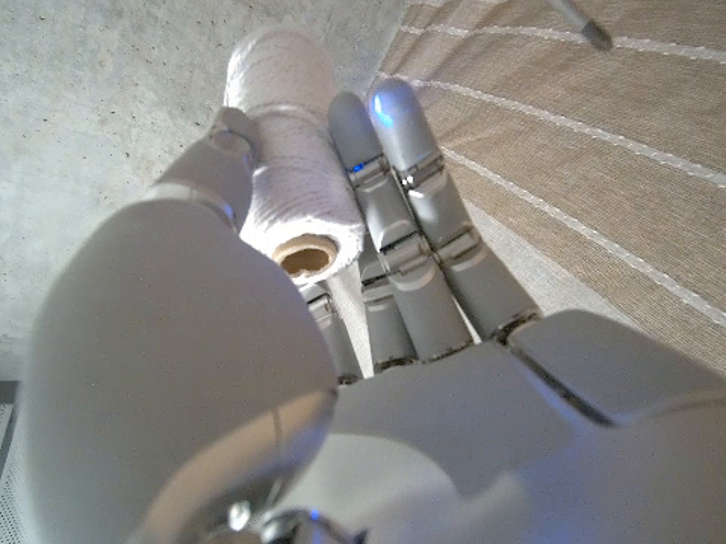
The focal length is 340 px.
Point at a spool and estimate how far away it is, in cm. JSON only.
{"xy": [294, 166], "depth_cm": 11.5}
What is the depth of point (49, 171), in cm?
81.1
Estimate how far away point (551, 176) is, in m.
0.518
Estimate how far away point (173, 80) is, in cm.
80.0
